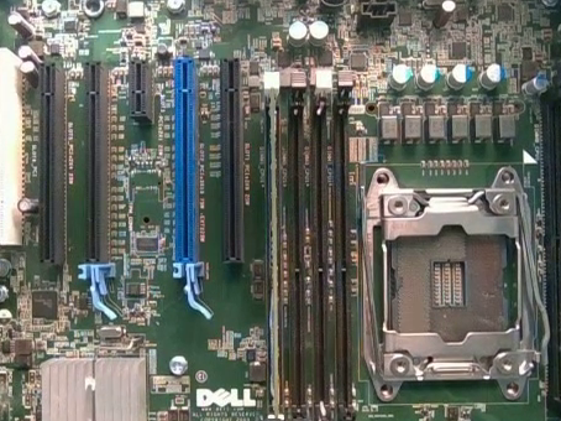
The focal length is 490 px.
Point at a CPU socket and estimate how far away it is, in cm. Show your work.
Pixel: (452, 299)
Edges: (452, 190), (454, 381)
Size in the image = sqrt((454 - 452)^2 + (381 - 190)^2) = 191 px
Actual size: about 8.5 cm
Distance from the camera = focal length * actual size / size in the image = 490 * 8.5 / 191 = 21.8 cm
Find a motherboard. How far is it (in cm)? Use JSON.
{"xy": [326, 190], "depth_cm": 22.1}
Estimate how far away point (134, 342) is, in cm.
21.9
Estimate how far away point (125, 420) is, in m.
0.216
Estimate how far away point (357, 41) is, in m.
0.224
